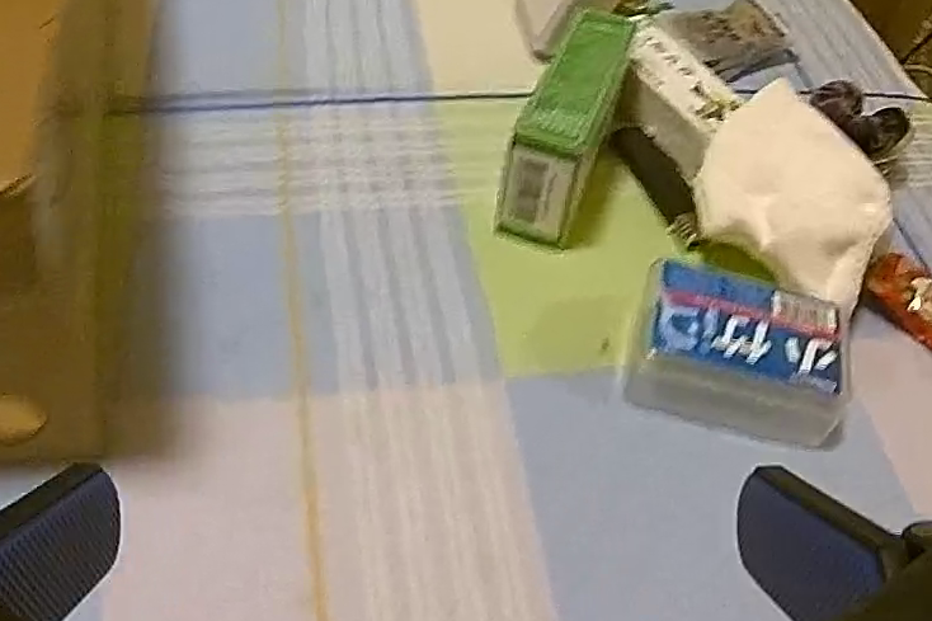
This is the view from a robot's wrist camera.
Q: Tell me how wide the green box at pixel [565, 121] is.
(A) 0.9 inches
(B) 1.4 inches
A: B
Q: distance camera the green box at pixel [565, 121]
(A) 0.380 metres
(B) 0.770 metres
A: A
